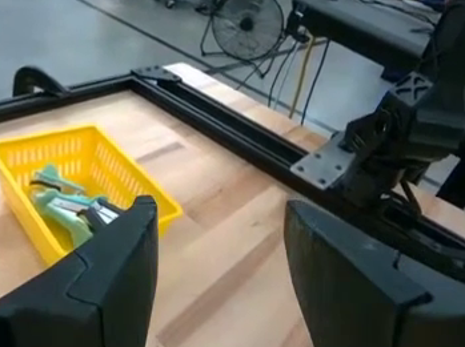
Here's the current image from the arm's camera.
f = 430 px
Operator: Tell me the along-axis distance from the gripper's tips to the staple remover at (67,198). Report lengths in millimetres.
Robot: 256 mm.
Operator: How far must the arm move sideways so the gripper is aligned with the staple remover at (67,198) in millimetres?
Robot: Left 117 mm.
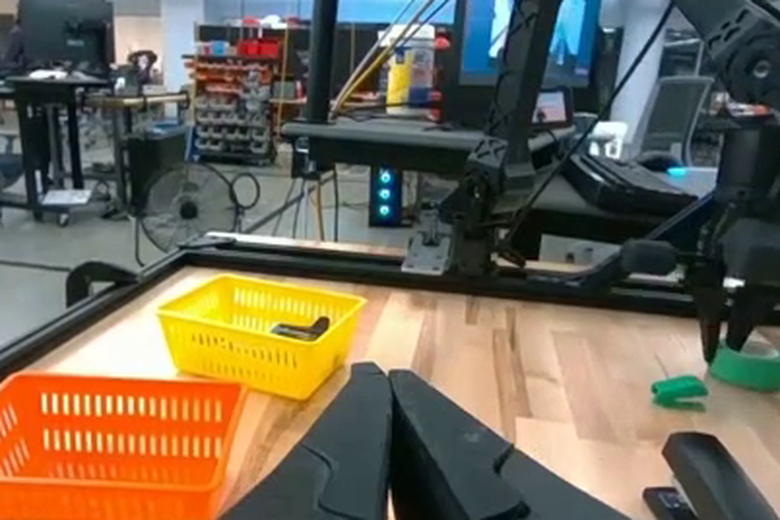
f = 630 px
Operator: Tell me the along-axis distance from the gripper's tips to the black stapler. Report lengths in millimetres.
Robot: 194 mm.
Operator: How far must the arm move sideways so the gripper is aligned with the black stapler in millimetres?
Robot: Right 206 mm.
